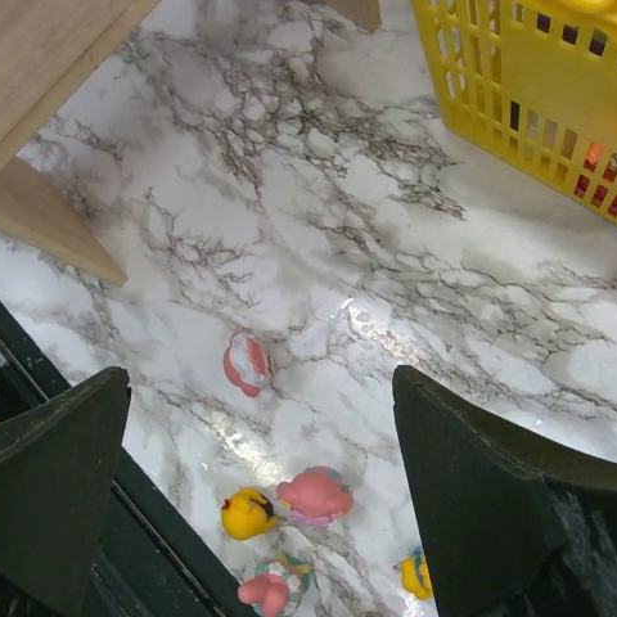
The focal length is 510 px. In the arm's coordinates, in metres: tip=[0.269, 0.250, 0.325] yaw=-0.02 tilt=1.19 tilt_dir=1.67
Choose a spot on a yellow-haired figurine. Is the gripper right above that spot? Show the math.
Yellow-haired figurine: pixel (247, 513)
Spot straight below the gripper: (380, 434)
Gap right in the picture: about -0.104 m
Gap up in the picture: about -0.060 m
Picture right, in the arm's axes = (cos(yaw), sin(yaw)) = (cos(-0.02), sin(-0.02)) = (1.000, -0.020)
Picture up, in the arm's axes = (-sin(yaw), cos(yaw)) = (0.020, 1.000)
Move = gap right * picture right + gap up * picture up = -0.104 * (1.000, -0.020) + (-0.060) * (0.020, 1.000) = (-0.105, -0.058) m
Target = tip + move = (0.269, 0.250) + (-0.105, -0.058) = (0.164, 0.192) m
Distance to move = sqrt((-0.105)^2 + (-0.058)^2) = 0.120 m
Lined up (within 0.02 m)? 0.120 >= 0.02, so no
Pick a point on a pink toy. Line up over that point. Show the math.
Pink toy: pixel (319, 498)
Spot straight below the gripper: (380, 434)
Gap right in the picture: about -0.044 m
Gap up in the picture: about -0.048 m
Picture right, in the arm's axes = (cos(yaw), sin(yaw)) = (cos(-0.02), sin(-0.02)) = (1.000, -0.020)
Picture up, in the arm's axes = (-sin(yaw), cos(yaw)) = (0.020, 1.000)
Move = gap right * picture right + gap up * picture up = -0.044 * (1.000, -0.020) + (-0.048) * (0.020, 1.000) = (-0.045, -0.047) m
Target = tip + move = (0.269, 0.250) + (-0.045, -0.047) = (0.224, 0.203) m
Distance to move = sqrt((-0.045)^2 + (-0.047)^2) = 0.065 m
Lined up to begin with (within 0.02 m)? 0.065 >= 0.02, so no
